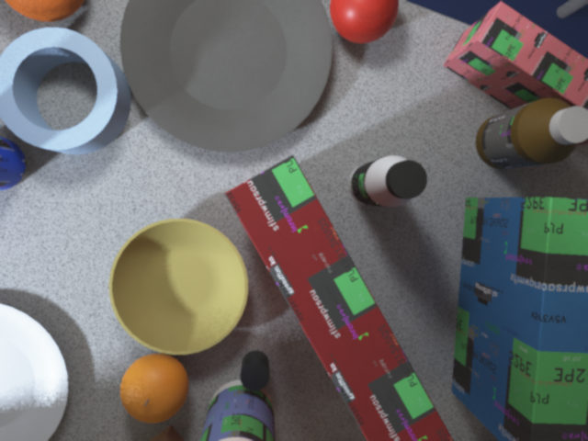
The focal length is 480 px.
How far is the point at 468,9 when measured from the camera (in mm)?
1154

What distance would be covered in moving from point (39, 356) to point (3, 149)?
8.21 inches

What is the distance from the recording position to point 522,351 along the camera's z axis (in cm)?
39.5

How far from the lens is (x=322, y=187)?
0.512 meters

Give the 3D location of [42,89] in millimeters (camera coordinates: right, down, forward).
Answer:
(-254, -132, 489)

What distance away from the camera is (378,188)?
1.322 feet

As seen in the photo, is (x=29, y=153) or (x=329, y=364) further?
(x=29, y=153)

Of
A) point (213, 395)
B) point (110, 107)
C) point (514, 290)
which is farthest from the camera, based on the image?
point (213, 395)

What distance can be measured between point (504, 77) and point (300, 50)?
201 millimetres

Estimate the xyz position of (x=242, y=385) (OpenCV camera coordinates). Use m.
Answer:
(-0.054, 0.171, 0.500)

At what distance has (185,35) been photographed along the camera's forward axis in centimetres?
49.2

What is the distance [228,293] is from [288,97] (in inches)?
8.28

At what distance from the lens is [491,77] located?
478 millimetres

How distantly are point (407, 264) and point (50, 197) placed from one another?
0.380 m

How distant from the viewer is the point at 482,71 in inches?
18.76

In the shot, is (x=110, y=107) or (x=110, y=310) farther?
(x=110, y=310)

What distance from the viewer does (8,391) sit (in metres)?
0.497
